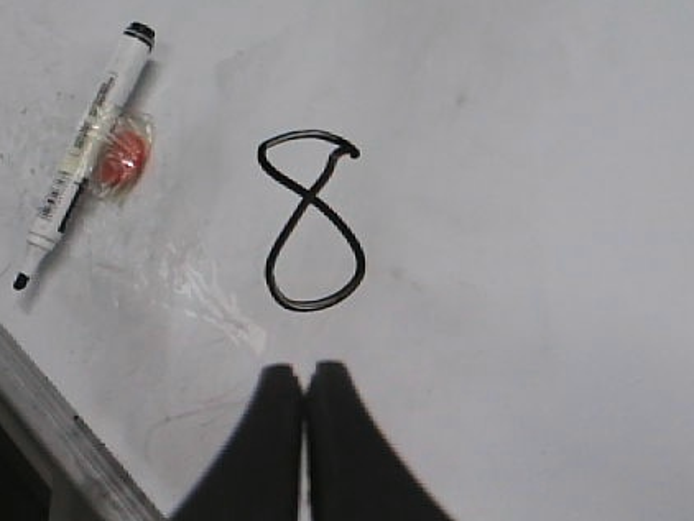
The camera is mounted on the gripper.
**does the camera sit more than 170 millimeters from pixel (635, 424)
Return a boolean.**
true

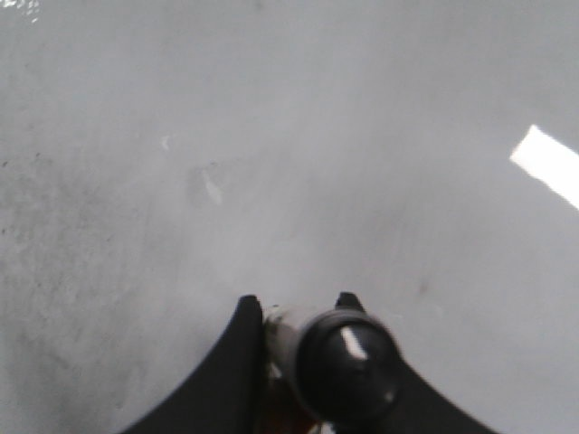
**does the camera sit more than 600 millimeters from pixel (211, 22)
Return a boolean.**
false

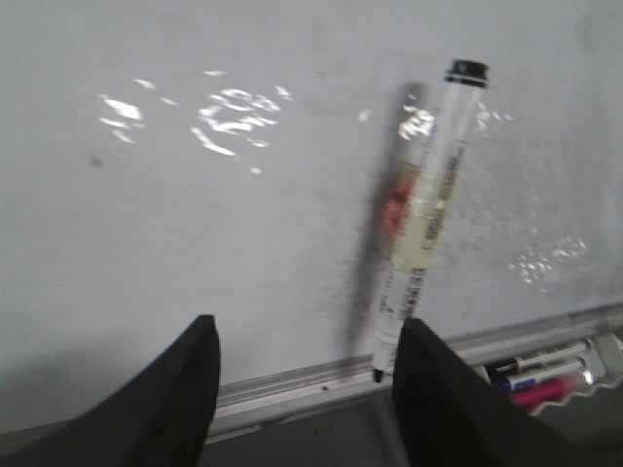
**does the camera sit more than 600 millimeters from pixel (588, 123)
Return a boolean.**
false

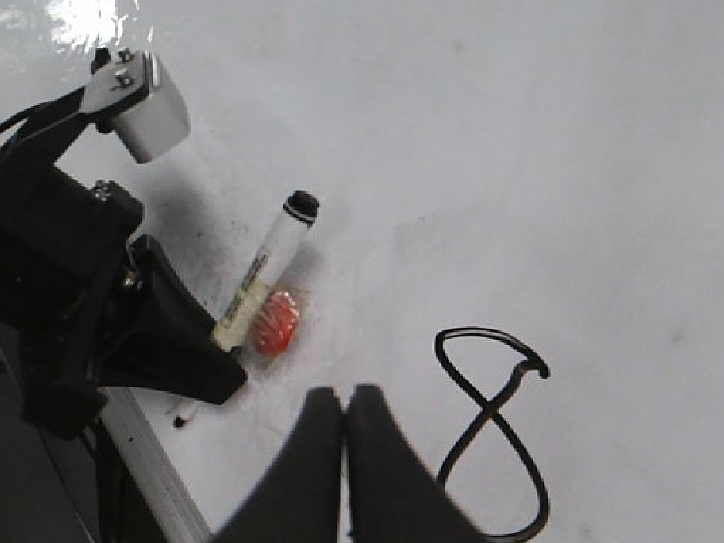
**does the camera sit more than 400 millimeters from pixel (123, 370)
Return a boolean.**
false

